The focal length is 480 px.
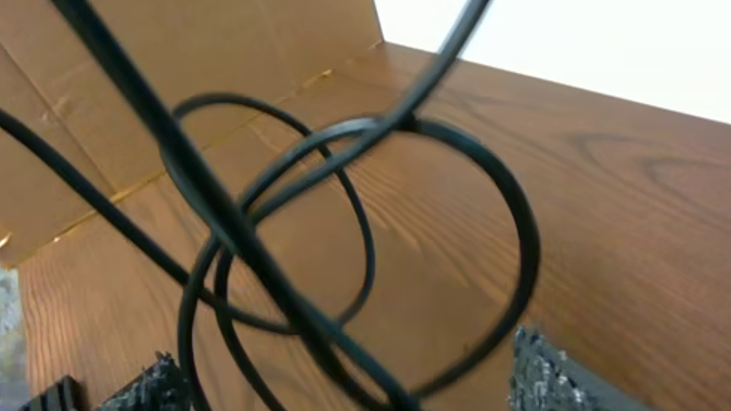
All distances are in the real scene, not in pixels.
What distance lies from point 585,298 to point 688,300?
3.02 inches

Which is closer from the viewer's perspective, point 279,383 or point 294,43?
point 279,383

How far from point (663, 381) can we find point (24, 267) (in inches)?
34.97

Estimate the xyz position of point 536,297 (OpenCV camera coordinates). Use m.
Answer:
(0.158, 0.085, 0.457)

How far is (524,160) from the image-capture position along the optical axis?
0.607 meters

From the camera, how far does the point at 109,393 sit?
50.9 centimetres

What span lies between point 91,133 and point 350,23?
0.513 m

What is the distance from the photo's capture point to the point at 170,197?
795 mm

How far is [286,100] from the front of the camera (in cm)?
93.3

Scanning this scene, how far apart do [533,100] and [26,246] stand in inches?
33.38

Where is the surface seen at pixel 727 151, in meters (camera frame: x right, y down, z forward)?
(0.375, -0.056, 0.526)

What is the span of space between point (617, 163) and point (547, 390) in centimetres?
54.5

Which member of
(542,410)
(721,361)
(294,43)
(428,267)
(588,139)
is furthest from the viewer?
(294,43)

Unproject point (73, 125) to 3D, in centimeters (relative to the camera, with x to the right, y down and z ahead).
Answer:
(-47.3, -13.0, 75.3)

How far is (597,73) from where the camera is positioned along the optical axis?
655mm

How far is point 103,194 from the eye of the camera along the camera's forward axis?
781 millimetres

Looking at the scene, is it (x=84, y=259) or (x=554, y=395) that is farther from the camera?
(x=84, y=259)

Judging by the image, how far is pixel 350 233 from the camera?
1.958 feet

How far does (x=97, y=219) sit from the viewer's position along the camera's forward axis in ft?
2.667

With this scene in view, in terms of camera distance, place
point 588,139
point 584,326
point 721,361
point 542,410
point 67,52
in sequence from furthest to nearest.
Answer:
point 67,52
point 588,139
point 584,326
point 721,361
point 542,410

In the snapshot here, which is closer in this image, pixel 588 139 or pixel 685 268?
pixel 685 268

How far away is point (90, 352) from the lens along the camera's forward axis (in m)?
0.567

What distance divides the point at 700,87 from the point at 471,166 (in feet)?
0.849
